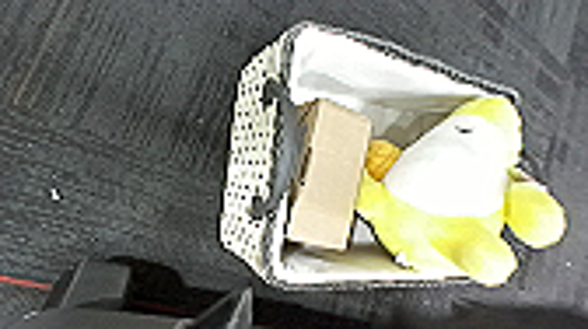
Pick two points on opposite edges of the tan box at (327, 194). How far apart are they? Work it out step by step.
Real size ≈ 16.2 cm
Edges: (323, 247), (335, 107)
Apparent size = √((335 - 323)² + (247 - 107)²) = 141 px
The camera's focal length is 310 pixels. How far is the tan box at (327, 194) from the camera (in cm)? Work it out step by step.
Distance from the camera = focal length · real size / apparent size = 310 · 16.2 / 141 = 35.6 cm
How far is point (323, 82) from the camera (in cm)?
46.5
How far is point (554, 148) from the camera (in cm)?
83.0
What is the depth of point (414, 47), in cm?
62.3
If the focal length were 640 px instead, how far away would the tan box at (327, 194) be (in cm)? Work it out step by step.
Distance from the camera = focal length · real size / apparent size = 640 · 16.2 / 141 = 73.5 cm
